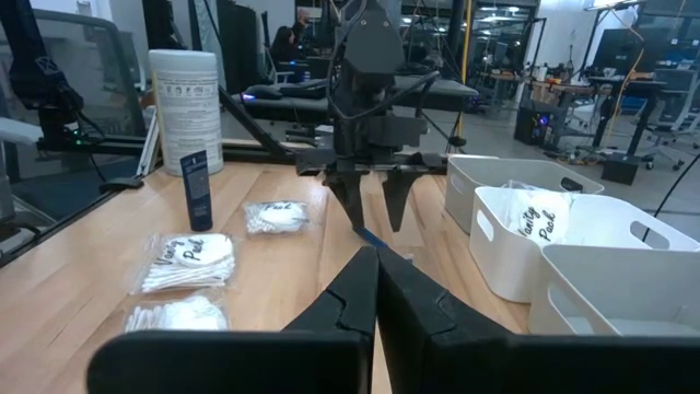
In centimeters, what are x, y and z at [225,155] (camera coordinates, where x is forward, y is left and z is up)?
(73.1, 25.1, 9.0)

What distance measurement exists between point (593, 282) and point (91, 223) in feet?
1.92

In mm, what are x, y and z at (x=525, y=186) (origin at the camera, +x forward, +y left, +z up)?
(572, -290, 21)

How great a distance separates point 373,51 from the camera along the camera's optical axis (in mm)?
363

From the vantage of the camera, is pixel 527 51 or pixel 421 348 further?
pixel 527 51

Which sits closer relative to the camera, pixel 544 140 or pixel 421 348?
pixel 421 348

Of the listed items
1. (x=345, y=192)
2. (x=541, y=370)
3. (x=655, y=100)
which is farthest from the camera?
(x=655, y=100)

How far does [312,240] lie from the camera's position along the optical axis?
18.03 inches

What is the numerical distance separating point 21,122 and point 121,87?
356mm

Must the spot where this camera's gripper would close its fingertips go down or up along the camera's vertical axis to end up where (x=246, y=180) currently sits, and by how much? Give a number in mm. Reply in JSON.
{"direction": "up", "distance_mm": 54}

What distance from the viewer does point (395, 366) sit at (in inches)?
3.13

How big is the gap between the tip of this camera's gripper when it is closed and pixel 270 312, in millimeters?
250

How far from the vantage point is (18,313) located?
1.001 feet

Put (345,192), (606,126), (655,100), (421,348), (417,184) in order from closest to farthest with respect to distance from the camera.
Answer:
(421,348) < (345,192) < (417,184) < (655,100) < (606,126)

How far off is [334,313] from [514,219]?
1.391 ft

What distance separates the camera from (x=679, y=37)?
3662 millimetres

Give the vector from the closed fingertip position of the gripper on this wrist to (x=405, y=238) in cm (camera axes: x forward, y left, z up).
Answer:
(37.6, -6.9, -3.4)

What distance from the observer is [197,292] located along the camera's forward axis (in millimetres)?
345

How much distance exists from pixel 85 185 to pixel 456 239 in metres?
1.30

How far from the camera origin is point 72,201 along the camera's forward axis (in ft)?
3.78

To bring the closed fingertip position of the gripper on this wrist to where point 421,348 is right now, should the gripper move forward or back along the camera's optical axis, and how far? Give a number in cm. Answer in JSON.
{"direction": "back", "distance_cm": 4.7}

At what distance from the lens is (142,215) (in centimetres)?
49.1

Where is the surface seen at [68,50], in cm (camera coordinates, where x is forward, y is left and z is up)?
(98.7, 78.6, 41.9)

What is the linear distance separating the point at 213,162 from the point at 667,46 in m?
4.95

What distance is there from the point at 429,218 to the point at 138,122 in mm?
989

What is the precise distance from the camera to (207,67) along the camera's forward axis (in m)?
0.59

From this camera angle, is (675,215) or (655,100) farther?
(655,100)
